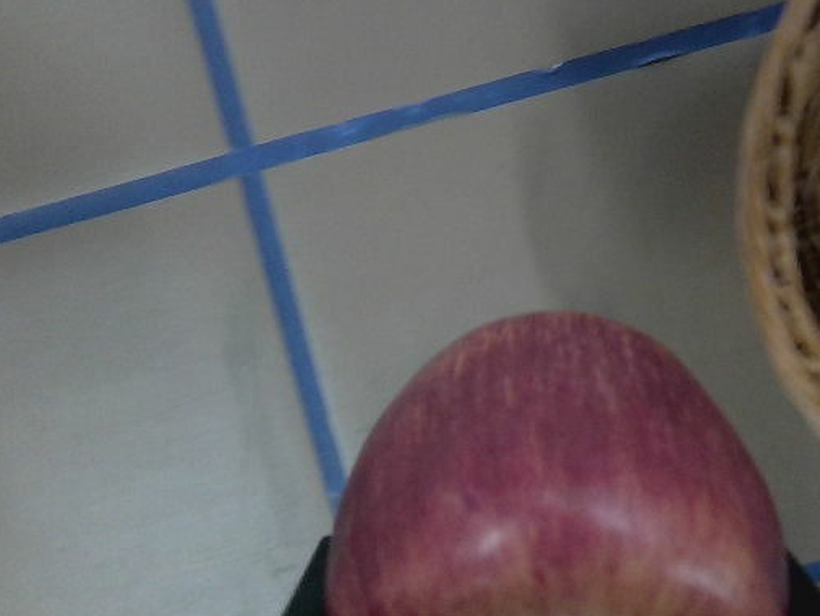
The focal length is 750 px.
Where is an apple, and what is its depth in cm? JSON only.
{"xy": [556, 514], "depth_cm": 12.1}
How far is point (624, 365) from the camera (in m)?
0.144
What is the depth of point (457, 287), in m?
0.309
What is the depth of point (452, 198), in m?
0.304
